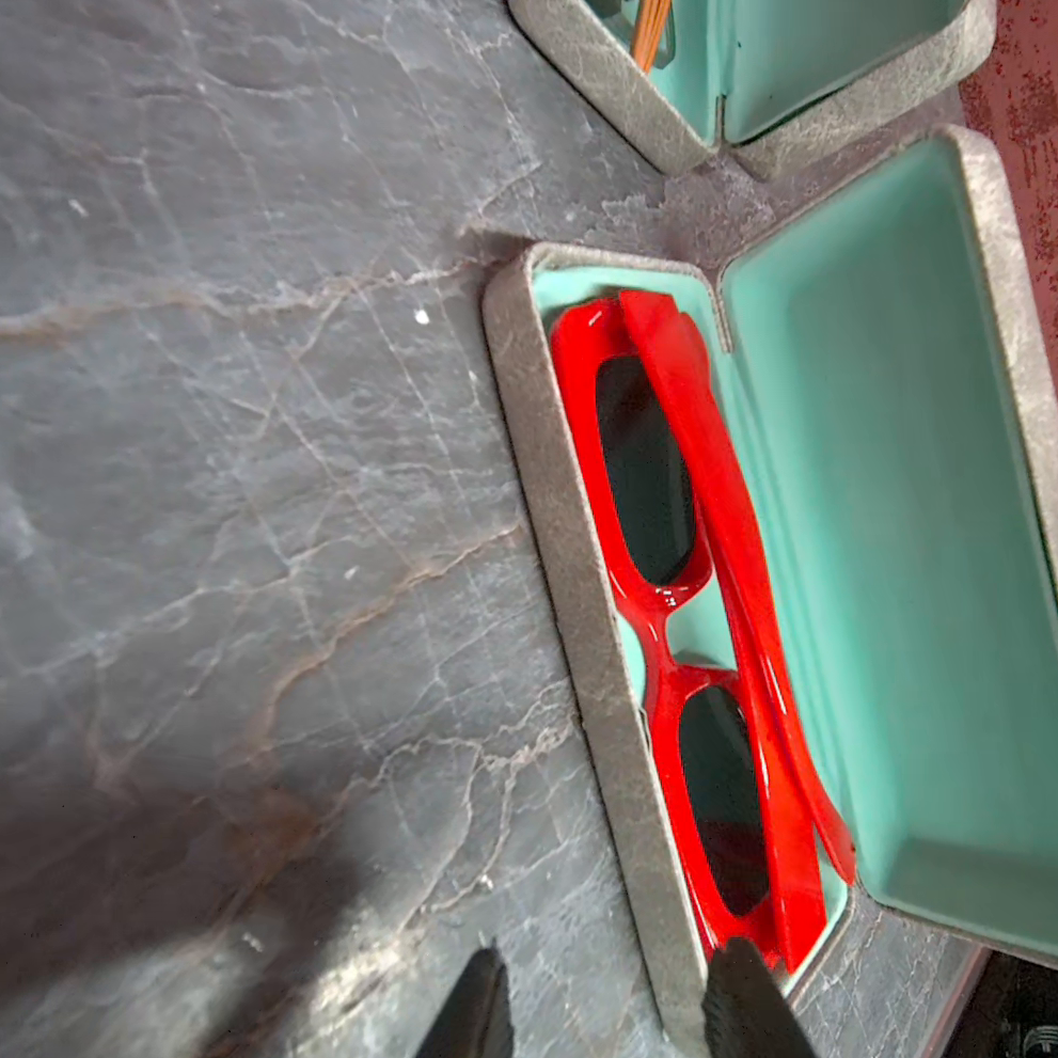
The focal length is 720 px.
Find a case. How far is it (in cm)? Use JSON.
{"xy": [824, 29], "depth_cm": 18.5}
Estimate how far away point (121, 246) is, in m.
0.10
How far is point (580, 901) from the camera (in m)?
0.14
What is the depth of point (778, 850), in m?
0.16
